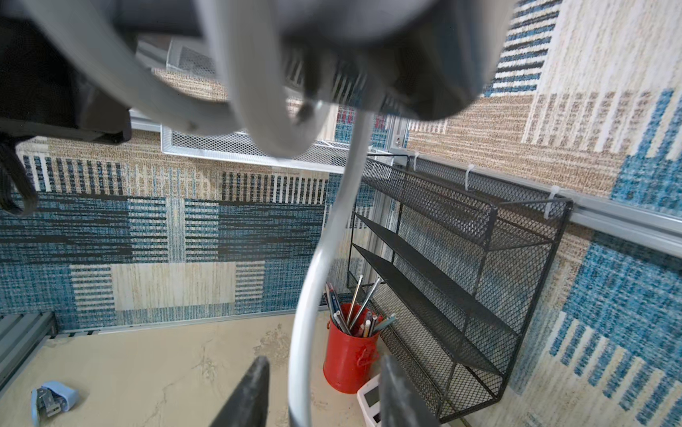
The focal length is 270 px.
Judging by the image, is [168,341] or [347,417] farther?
[168,341]

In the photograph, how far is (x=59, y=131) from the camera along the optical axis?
0.382 feet

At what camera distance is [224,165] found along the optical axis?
57.2 centimetres

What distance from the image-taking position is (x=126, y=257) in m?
0.551

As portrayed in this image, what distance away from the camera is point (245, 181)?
1.960 ft

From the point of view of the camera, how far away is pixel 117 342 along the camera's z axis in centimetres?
49.2

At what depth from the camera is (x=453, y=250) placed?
52.9 cm

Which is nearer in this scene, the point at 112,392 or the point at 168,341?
the point at 112,392

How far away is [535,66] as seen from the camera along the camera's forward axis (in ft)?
1.314

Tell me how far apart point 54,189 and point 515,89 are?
81.0 cm

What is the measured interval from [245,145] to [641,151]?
0.568 metres

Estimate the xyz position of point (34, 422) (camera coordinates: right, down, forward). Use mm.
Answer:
(-424, 268, 338)

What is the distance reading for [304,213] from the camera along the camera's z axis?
2.206 ft

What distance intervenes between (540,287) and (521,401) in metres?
0.182

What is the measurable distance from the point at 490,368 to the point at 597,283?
7.24 inches

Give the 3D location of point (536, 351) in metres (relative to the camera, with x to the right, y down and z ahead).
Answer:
(0.279, 0.185, 0.398)

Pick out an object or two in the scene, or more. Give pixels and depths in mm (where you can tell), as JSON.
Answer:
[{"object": "cord", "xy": [316, 275]}, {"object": "red pen cup", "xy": [350, 354], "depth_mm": 459}]

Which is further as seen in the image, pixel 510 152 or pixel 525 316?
pixel 510 152
